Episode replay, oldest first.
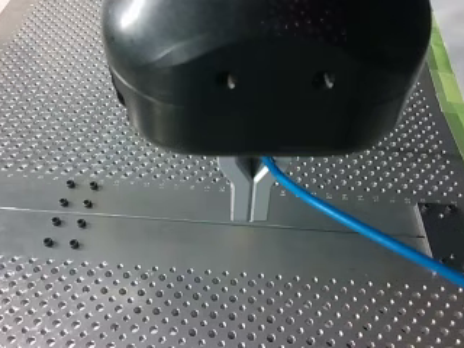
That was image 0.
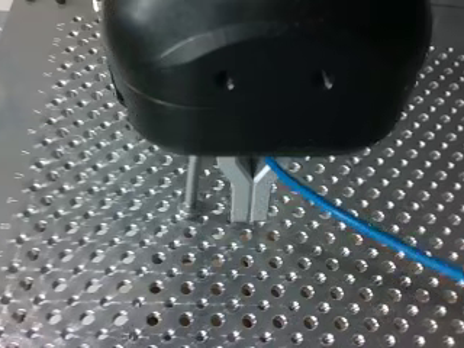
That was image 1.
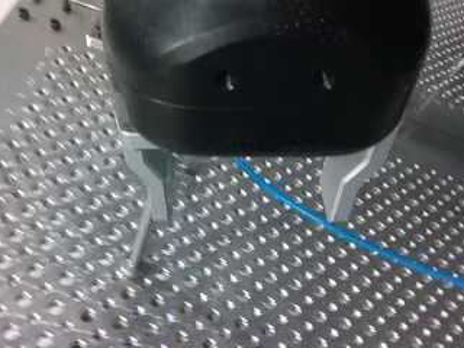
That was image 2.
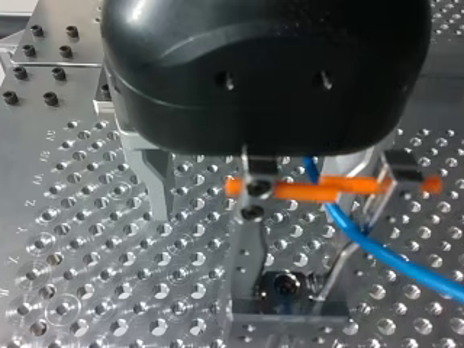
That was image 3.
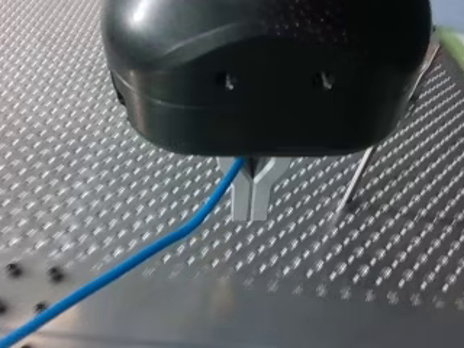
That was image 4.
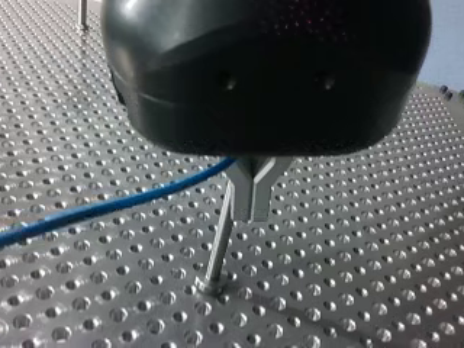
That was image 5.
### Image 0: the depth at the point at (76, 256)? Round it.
50 centimetres

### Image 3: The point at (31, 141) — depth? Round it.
30 centimetres

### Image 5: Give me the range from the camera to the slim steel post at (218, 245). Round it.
23 centimetres

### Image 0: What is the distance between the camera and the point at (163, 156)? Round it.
61 centimetres

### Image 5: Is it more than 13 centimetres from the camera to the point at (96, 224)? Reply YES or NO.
YES

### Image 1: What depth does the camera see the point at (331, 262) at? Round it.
31 centimetres

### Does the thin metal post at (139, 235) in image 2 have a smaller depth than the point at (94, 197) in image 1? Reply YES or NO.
YES

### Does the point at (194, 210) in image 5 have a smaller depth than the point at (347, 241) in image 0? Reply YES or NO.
YES

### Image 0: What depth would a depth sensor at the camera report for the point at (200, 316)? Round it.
46 centimetres

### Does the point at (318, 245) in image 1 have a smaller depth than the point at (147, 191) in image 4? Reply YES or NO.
YES

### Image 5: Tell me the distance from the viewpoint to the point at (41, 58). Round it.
49 centimetres

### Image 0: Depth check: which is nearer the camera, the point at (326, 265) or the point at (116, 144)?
the point at (326, 265)

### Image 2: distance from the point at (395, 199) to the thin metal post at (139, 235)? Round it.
27 centimetres

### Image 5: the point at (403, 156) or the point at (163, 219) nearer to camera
the point at (163, 219)

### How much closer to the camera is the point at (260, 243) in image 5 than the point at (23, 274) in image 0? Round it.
19 centimetres

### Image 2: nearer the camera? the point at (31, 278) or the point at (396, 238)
the point at (31, 278)

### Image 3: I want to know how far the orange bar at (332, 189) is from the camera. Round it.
8 centimetres

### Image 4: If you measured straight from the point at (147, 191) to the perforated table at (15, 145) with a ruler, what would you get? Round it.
14 centimetres

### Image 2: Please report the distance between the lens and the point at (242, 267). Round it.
33 centimetres

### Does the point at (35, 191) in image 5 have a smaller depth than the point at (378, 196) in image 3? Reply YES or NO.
NO

